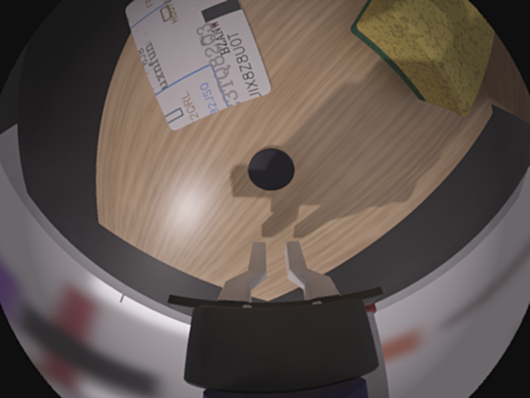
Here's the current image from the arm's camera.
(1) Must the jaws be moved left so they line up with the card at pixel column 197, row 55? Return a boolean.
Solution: true
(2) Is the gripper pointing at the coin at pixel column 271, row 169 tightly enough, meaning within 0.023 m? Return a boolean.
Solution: false
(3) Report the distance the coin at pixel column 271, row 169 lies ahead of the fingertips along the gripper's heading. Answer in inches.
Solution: 0.3 in
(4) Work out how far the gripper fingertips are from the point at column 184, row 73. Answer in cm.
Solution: 11.8 cm
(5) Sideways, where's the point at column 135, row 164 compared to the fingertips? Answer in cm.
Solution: 9.0 cm to the left
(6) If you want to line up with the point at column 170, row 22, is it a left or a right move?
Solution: left
